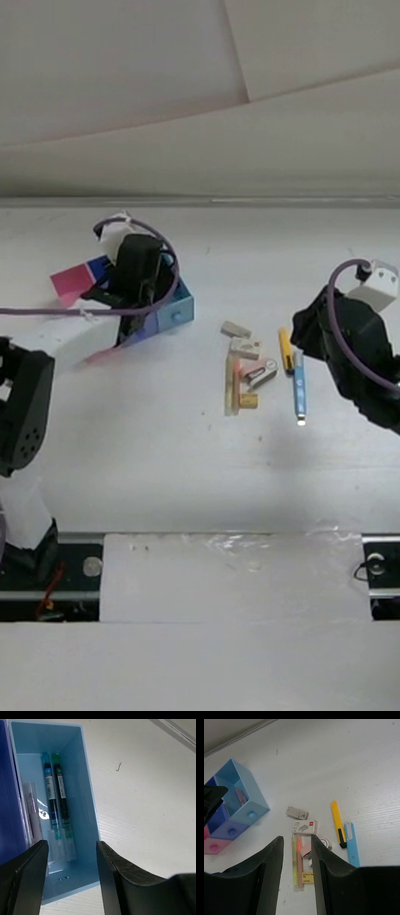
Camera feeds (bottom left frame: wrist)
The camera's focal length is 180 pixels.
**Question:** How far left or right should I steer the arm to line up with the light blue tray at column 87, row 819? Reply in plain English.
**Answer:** The lateral shift required before the jaws line up with the light blue tray at column 87, row 819 is 0.016 m right.

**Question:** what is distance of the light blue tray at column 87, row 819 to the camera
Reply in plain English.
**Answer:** By my estimate, the light blue tray at column 87, row 819 is 0.204 m from the camera.

